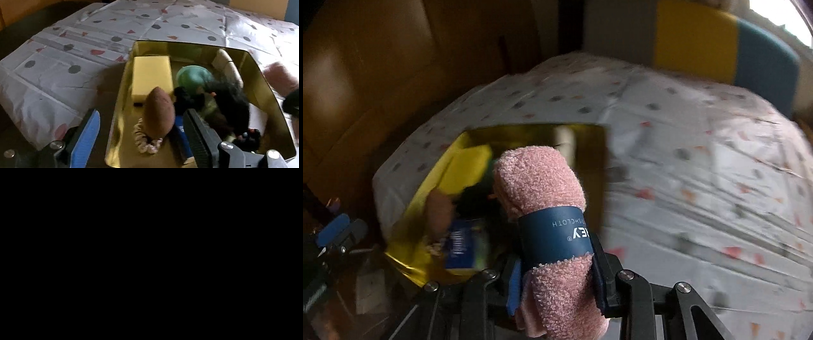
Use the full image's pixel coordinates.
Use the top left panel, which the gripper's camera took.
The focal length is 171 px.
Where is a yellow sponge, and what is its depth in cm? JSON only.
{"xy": [151, 76], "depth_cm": 29.9}
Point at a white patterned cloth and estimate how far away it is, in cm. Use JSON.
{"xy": [89, 60], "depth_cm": 38.1}
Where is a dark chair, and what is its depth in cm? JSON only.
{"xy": [14, 35], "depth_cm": 49.0}
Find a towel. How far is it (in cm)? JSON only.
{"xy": [280, 77], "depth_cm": 15.5}
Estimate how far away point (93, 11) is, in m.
0.627
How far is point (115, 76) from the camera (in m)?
0.341
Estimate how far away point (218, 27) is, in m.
0.545
